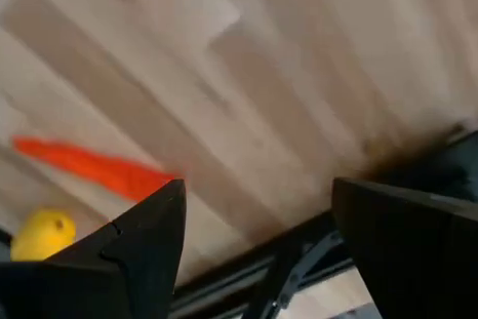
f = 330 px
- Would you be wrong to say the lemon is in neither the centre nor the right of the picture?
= no
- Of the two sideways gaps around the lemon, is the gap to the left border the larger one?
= no
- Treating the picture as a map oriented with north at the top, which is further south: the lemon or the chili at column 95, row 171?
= the lemon
